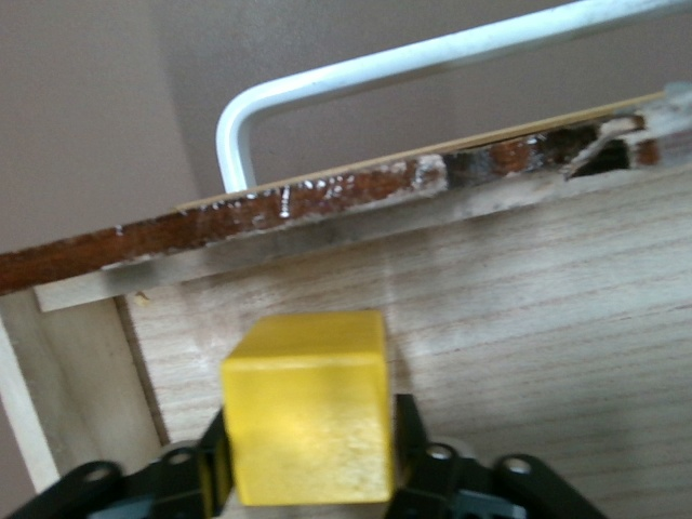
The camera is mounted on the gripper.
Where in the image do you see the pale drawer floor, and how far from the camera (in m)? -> <540, 325>, 0.166m
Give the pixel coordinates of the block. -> <309, 406>
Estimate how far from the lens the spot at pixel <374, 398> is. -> 0.121m
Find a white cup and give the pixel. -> I can't find the white cup in this picture.
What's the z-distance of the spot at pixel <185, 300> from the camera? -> 0.170m
